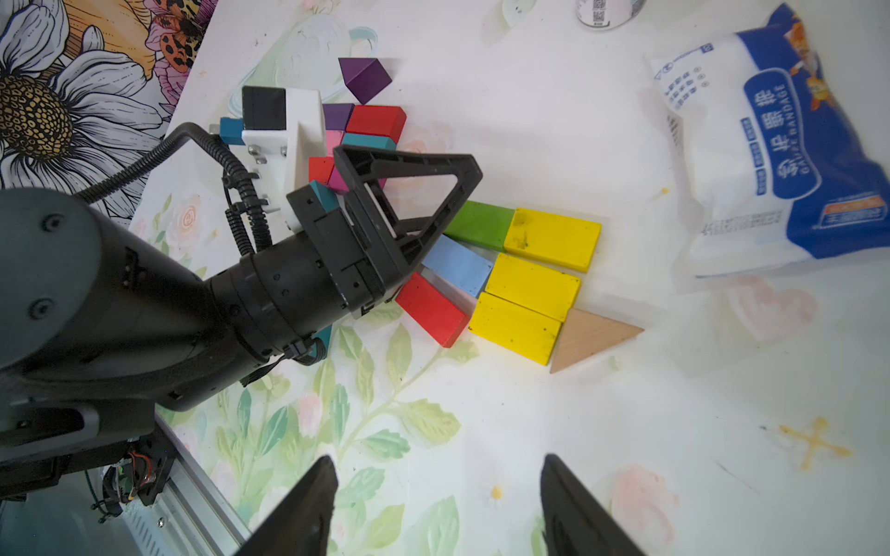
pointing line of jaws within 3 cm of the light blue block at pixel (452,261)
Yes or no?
yes
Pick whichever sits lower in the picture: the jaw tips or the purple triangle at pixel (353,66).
The jaw tips are lower in the picture.
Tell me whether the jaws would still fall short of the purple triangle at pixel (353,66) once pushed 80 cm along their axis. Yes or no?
no
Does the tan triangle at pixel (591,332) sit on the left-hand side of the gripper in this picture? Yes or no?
no
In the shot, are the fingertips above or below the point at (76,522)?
In the shot, the fingertips are above the point at (76,522).
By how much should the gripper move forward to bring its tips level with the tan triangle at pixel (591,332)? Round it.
Looks like 10 cm.
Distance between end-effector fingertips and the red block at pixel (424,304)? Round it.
Around 17 cm to the red block at pixel (424,304).
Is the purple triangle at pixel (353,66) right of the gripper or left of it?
Hmm, left.
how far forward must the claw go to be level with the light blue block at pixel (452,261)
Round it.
That'd be 17 cm.
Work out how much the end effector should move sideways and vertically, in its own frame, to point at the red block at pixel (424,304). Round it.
The in-plane displacement from the gripper axis to the red block at pixel (424,304) amounts to 1 cm to the left and 4 cm down.
